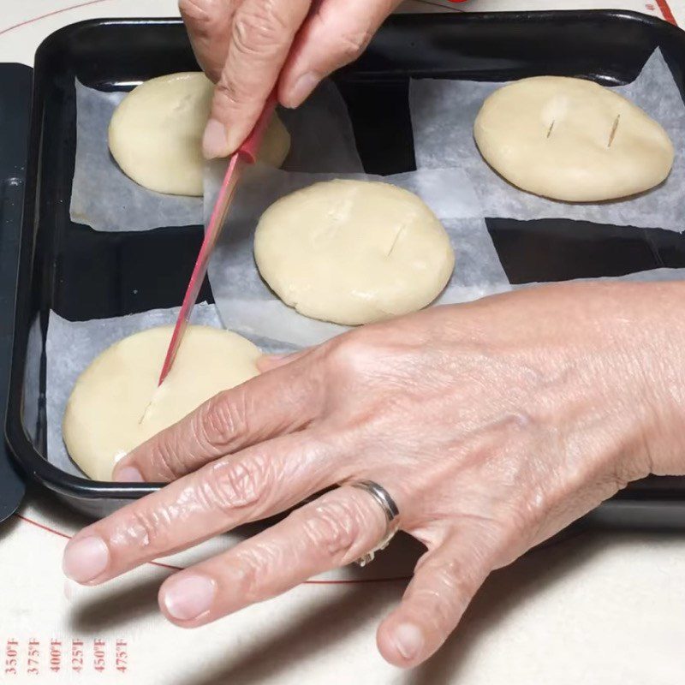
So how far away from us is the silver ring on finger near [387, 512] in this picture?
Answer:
The estimated depth of the silver ring on finger near [387, 512] from the camera is 39.4 cm.
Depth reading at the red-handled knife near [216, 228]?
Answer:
The z-distance from the camera to the red-handled knife near [216, 228] is 49.0 cm.
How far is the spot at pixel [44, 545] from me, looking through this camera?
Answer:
Measured from the camera, the spot at pixel [44, 545] is 45.3 cm away.
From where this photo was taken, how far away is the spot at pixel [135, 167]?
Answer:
The distance from the camera to the spot at pixel [135, 167] is 54.8 cm.
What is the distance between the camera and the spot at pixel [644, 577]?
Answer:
The distance between the lens and the spot at pixel [644, 577] is 45.5 cm.
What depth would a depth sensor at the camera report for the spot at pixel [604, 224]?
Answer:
The camera is separated from the spot at pixel [604, 224] by 56.1 cm.
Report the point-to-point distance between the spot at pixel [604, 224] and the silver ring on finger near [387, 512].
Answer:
The silver ring on finger near [387, 512] lies at a distance from the spot at pixel [604, 224] of about 21.0 cm.
